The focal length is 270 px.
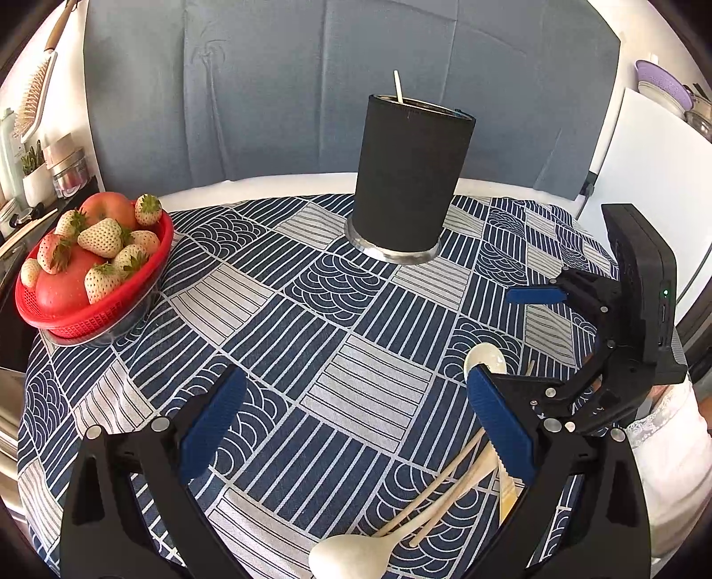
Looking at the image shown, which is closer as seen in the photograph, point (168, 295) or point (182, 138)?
point (168, 295)

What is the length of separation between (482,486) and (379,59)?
0.498 m

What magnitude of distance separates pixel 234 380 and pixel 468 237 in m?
0.341

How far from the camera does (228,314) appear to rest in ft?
0.703

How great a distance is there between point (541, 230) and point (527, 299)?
29.5 cm

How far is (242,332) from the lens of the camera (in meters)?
0.205

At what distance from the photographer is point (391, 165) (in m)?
0.226

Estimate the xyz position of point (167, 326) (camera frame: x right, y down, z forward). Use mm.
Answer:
(-160, 32, 192)

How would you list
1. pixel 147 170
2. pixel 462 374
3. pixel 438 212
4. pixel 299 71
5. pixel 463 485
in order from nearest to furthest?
pixel 463 485
pixel 462 374
pixel 438 212
pixel 299 71
pixel 147 170

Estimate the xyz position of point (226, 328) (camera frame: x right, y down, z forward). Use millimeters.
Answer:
(-104, 32, 204)

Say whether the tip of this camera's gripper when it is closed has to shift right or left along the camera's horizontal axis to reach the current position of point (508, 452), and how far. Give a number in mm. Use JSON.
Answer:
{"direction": "right", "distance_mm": 50}

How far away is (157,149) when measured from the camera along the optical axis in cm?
29.5

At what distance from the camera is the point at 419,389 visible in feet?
0.617

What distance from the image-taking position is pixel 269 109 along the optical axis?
31.6 cm

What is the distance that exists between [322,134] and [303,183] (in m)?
0.084

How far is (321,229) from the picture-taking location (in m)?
0.311

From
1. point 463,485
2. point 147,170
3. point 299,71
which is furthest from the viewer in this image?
point 147,170

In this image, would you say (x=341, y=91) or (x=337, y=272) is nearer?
(x=337, y=272)

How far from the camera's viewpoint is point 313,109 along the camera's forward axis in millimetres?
335

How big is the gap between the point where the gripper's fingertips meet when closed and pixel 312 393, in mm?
67

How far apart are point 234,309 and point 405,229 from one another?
0.588ft

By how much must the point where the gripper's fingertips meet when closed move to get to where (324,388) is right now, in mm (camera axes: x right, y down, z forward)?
(-21, 34, 51)

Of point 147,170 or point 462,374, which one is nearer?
point 462,374

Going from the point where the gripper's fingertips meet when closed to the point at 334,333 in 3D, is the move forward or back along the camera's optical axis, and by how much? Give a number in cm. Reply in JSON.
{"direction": "forward", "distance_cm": 8.7}

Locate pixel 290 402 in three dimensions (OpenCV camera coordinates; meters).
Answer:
(-0.044, 0.077, 0.171)

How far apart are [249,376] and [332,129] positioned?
0.363 meters

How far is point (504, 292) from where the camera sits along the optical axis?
10.97 inches
